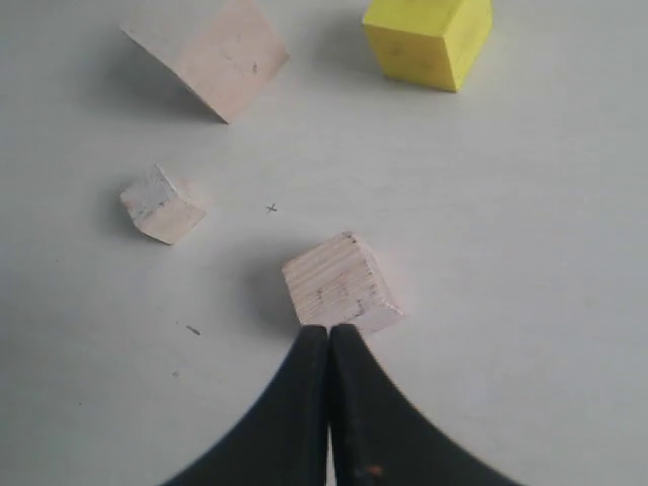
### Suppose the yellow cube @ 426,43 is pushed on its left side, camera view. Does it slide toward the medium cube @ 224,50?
No.

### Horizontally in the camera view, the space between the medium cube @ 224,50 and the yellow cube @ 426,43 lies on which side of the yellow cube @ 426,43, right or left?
Left.

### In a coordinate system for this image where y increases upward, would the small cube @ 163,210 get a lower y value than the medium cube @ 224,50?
Yes.

